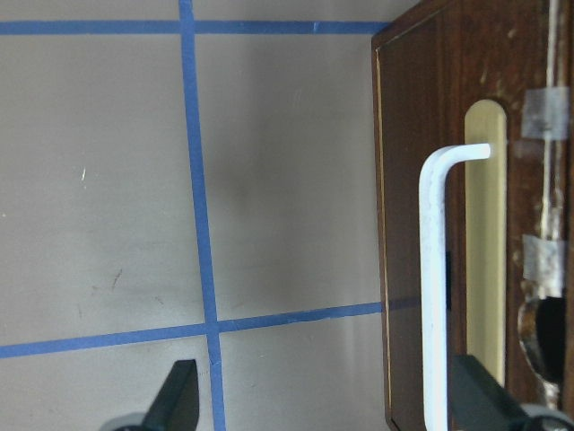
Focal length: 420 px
(1) Quick one: gripper-relative move to the drawer located at (408, 225), all three components?
Solution: You'd move 7.5 cm right, 3.4 cm up and 15.6 cm forward.
